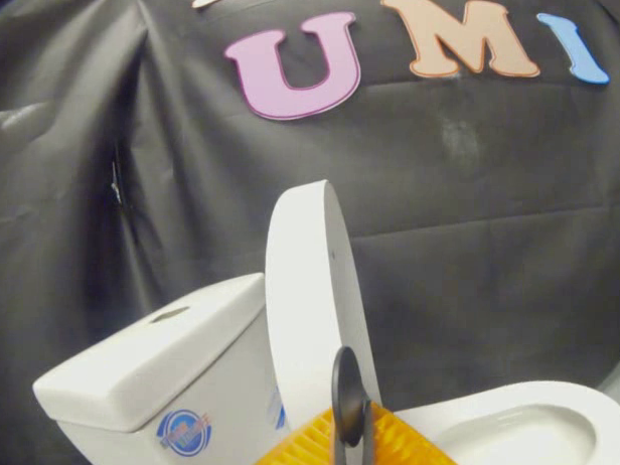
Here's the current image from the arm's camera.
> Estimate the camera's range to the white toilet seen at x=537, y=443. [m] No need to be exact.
0.32 meters
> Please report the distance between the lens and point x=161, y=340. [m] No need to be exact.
0.21 meters
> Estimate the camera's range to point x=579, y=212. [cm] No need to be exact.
60 centimeters
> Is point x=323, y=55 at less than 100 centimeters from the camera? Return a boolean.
true
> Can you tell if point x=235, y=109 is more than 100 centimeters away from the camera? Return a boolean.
false
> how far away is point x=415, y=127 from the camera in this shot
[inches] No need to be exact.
27 inches
